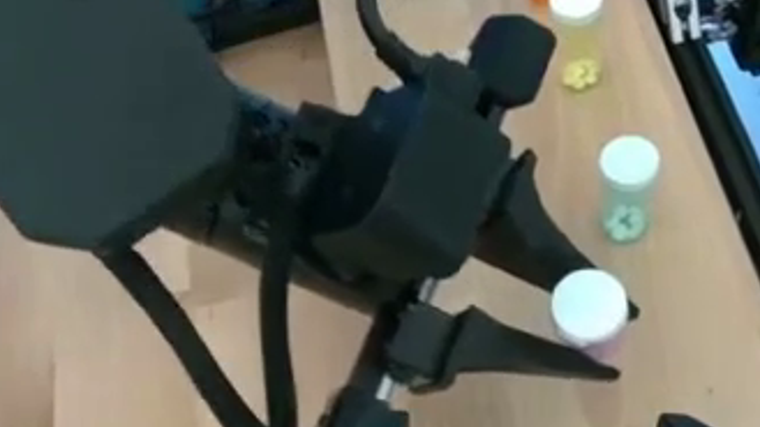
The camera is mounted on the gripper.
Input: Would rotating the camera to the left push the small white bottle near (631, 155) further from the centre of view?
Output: Yes
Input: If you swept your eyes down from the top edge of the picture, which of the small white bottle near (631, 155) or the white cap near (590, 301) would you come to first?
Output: The small white bottle
